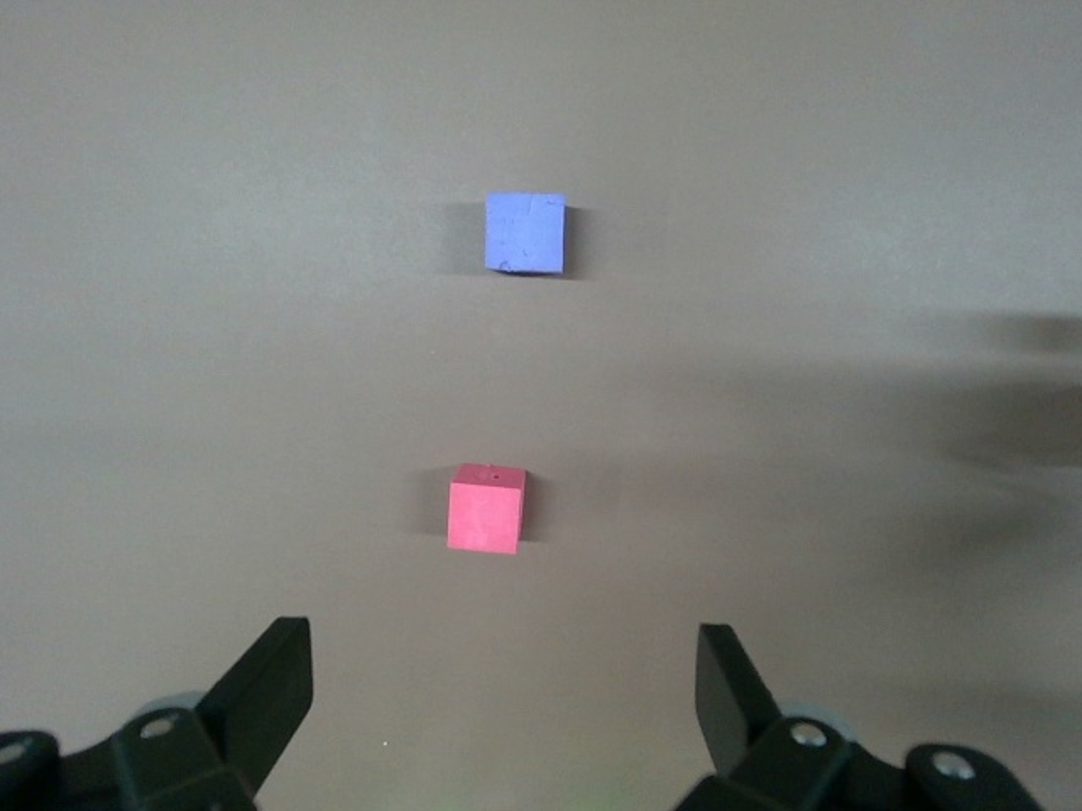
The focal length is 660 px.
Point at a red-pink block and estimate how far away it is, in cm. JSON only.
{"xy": [486, 490], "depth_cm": 55.1}
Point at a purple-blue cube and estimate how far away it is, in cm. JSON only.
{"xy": [524, 220], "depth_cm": 51.0}
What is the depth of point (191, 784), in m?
0.084
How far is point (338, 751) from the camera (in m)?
0.665
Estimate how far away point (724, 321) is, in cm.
57.9
